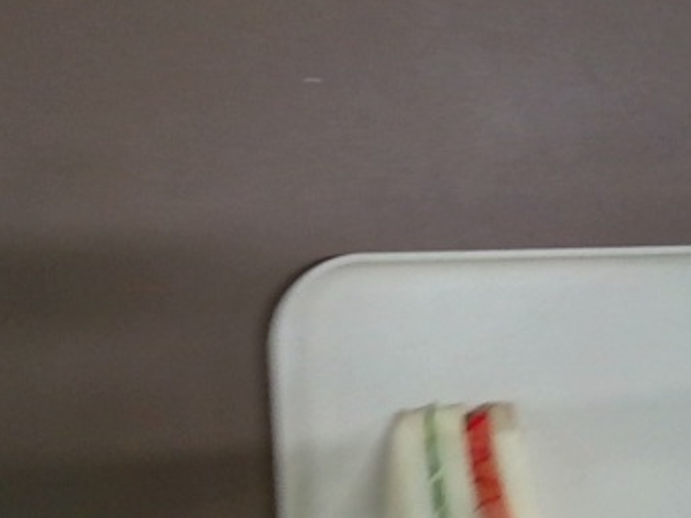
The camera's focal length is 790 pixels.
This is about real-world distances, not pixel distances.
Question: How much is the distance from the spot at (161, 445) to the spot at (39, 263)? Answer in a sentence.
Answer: A string stretched from the spot at (161, 445) to the spot at (39, 263) would measure 7.9 centimetres.

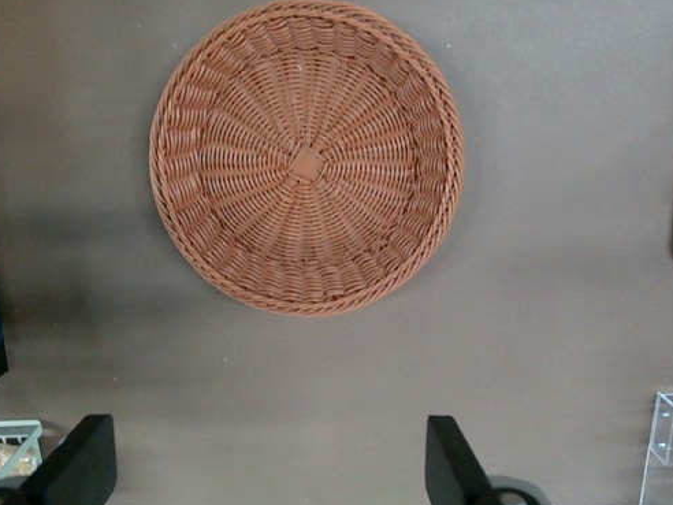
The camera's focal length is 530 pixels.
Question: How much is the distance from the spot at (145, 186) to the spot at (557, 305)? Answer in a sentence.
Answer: A string stretched from the spot at (145, 186) to the spot at (557, 305) would measure 45.9 centimetres.

